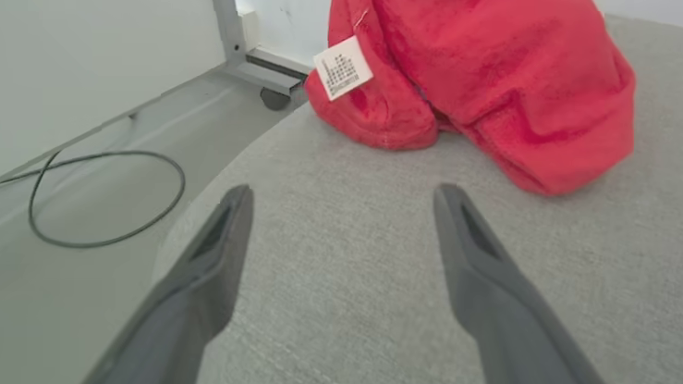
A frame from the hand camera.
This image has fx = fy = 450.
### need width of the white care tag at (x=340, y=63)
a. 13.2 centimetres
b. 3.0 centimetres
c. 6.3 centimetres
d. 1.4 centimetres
b

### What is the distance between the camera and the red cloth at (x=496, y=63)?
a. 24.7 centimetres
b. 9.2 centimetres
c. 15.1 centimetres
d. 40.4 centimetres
a

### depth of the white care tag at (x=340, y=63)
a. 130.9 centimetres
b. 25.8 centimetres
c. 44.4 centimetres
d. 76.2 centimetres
b

